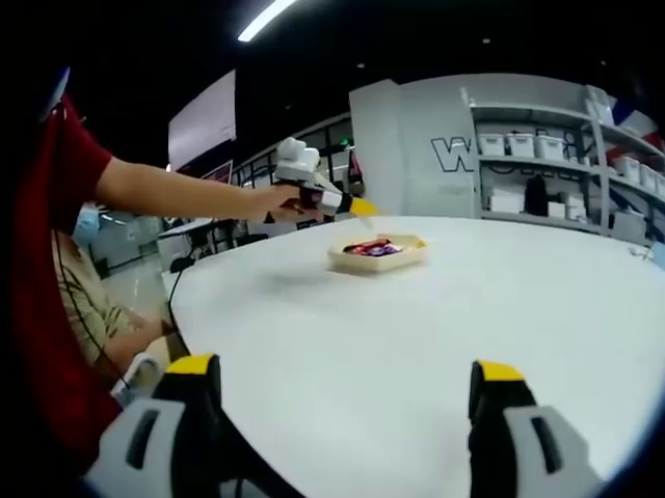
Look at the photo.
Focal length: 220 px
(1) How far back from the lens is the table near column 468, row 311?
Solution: 0.219 meters
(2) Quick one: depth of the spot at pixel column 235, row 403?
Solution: 0.125 meters
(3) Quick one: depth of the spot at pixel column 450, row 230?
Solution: 0.710 meters
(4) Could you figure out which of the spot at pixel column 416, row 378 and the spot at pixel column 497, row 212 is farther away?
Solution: the spot at pixel column 497, row 212
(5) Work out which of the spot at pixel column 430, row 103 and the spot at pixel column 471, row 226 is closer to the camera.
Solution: the spot at pixel column 471, row 226
